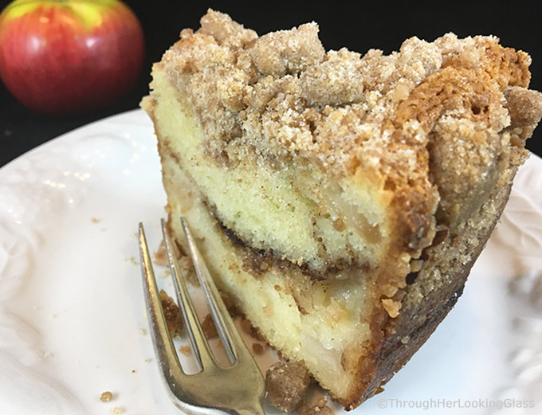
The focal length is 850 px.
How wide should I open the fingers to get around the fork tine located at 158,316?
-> 0.4 centimeters
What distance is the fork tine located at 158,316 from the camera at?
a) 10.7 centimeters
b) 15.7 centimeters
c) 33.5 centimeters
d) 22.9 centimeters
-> d
